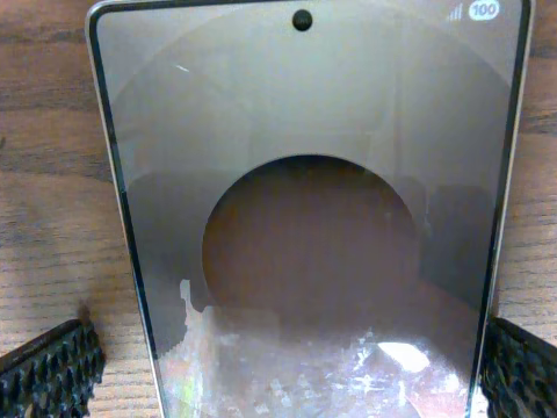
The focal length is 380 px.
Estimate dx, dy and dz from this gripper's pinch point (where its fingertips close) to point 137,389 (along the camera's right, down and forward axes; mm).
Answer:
(-39, 15, 8)

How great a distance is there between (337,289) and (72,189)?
6.3 cm

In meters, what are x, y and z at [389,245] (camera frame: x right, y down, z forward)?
(0.023, 0.008, 0.077)

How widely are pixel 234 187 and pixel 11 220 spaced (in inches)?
2.20

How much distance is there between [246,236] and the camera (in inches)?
3.04

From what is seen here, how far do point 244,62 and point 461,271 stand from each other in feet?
0.201

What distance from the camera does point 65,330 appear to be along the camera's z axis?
0.289ft

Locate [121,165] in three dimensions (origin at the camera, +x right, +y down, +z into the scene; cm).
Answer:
(-3.0, -0.8, 7.3)

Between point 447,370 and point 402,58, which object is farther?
point 447,370

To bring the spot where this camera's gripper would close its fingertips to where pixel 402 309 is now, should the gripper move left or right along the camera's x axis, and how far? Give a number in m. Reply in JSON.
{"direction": "right", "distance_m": 0.027}

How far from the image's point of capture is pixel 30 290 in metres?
0.094

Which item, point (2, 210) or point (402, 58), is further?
point (2, 210)

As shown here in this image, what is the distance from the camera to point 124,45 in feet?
0.216

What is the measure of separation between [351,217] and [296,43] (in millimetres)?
34

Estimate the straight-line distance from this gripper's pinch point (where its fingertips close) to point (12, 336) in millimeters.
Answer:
70

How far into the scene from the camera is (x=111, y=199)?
85 millimetres

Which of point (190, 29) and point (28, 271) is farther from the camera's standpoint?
point (28, 271)

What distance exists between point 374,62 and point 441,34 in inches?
0.48

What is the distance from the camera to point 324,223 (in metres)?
0.076

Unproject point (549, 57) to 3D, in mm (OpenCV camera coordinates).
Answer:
(54, -30, 73)

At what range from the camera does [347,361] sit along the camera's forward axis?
0.088 meters

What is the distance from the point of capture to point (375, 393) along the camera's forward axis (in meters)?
0.091

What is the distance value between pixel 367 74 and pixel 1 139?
77mm

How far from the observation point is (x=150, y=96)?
0.224 ft
